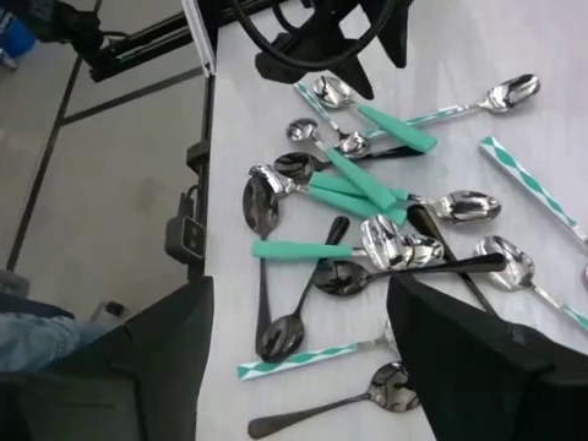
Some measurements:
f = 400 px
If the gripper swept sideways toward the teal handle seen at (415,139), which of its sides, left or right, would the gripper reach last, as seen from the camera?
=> right
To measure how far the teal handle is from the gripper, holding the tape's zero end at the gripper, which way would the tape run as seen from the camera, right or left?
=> right
